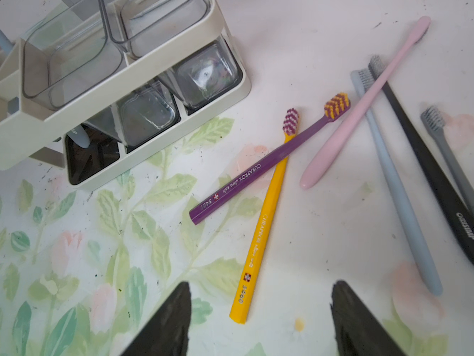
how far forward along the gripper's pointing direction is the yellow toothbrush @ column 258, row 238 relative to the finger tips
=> 9.2 cm
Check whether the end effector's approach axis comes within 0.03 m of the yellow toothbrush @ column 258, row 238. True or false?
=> false
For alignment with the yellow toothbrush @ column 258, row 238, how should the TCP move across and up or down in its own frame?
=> 0.4 cm left and 6.5 cm down
